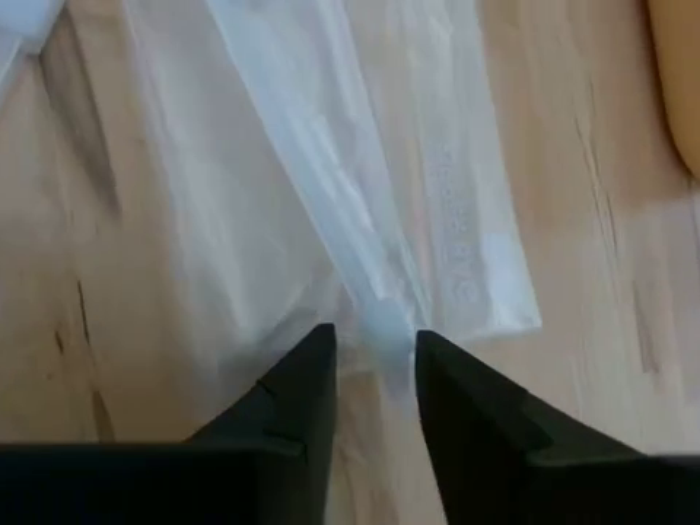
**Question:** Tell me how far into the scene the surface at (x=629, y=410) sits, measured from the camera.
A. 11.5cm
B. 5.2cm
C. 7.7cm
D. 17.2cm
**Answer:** D

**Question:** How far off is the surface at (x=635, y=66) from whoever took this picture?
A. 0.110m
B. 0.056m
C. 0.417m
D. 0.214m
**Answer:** D

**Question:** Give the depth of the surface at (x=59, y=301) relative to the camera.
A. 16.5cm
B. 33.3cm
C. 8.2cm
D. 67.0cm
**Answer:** C

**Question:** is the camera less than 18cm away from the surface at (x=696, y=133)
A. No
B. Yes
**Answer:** A

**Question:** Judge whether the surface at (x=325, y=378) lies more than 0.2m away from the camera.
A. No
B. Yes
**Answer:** A

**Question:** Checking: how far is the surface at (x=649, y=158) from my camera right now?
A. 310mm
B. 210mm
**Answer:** B

